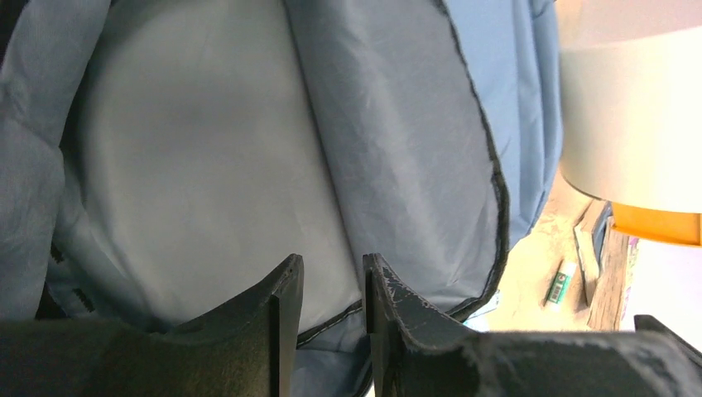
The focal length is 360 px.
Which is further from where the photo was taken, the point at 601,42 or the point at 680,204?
the point at 680,204

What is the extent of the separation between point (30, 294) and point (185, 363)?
0.125 metres

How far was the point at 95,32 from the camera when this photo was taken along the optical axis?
143mm

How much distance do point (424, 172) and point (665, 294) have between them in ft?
2.546

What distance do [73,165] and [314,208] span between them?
13.9cm

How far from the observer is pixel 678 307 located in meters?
0.689

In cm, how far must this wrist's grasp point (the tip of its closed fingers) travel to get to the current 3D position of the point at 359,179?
9.7

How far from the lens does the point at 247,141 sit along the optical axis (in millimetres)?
221

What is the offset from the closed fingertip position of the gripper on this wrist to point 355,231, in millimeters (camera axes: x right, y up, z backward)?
(7, 4, -110)

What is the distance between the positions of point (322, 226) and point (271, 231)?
38 millimetres

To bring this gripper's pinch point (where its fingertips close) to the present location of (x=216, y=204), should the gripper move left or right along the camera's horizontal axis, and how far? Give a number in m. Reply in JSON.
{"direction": "left", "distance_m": 0.077}

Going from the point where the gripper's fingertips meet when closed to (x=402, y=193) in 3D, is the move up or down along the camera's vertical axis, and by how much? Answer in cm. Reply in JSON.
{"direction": "up", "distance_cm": 3.1}

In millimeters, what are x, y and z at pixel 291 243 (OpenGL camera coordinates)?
(-45, -29, -249)

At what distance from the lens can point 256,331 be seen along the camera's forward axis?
0.240ft

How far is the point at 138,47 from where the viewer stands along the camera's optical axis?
17.2cm

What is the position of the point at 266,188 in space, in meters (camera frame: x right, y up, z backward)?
(-0.059, 0.009, -0.233)

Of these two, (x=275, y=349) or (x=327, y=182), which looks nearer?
(x=275, y=349)

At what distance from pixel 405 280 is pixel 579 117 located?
226mm

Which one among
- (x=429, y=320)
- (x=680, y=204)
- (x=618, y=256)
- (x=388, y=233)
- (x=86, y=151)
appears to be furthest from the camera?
(x=618, y=256)

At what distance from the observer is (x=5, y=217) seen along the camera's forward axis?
11.3 centimetres

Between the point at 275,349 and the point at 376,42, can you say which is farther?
the point at 376,42

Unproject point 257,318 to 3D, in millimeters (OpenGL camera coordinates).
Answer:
(-22, -26, -80)

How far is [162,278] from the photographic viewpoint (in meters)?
0.197

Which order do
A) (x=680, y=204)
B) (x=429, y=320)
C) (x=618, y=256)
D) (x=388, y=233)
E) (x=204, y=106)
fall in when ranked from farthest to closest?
(x=618, y=256), (x=680, y=204), (x=388, y=233), (x=204, y=106), (x=429, y=320)

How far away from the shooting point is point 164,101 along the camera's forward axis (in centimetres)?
18.5

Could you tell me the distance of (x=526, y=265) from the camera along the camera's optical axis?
49.9cm

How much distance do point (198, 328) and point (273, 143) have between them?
0.173 meters
